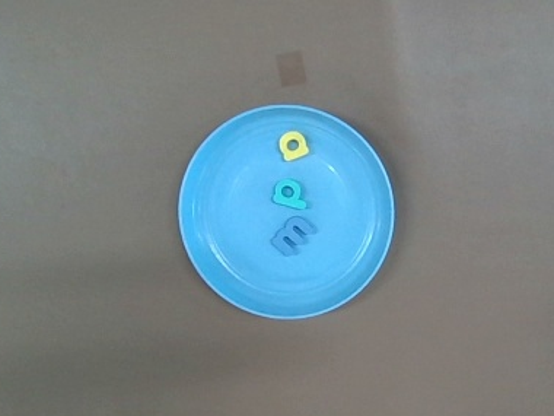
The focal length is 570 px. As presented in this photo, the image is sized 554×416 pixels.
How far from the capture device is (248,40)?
534 millimetres

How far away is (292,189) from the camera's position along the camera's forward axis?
53.8cm

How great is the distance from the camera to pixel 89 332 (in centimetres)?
57.6

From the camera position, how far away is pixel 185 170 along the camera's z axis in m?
0.55

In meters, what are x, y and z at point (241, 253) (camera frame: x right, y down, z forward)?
(-0.033, 0.044, 0.547)

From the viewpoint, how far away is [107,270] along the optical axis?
56.8 centimetres

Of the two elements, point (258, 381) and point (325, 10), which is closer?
point (325, 10)

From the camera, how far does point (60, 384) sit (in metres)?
0.58

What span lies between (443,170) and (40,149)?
0.38 metres

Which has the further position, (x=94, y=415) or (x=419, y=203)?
(x=94, y=415)

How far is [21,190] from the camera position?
569mm

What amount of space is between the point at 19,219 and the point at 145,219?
0.388 ft

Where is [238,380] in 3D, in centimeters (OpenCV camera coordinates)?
(-3.8, 17.2, 56.6)

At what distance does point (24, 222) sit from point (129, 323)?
13.6cm

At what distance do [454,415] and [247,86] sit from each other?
0.38 m

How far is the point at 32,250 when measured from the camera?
573mm

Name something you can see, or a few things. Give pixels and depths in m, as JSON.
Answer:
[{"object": "blue plate", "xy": [344, 183], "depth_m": 0.531}]
